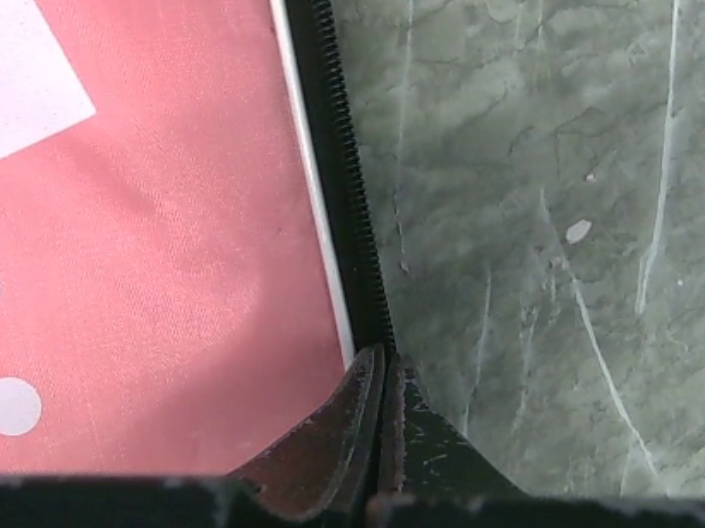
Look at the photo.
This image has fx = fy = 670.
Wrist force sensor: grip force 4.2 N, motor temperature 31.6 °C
(1) What distance is the zip at column 331, row 129 from the camera at? Give it in centimeters.
Solution: 16.9
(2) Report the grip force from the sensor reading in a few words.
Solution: Grip force is 4.2 N.
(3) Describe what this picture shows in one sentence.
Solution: A dark gripper is at the black zip-like edge of a pink fabric item with white shapes, which lies on a scratched grey marbled surface.
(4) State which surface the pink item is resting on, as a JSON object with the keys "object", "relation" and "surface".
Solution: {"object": "pink item", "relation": "on", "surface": "grey marbled surface"}
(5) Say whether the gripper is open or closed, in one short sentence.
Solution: The gripper is closed.
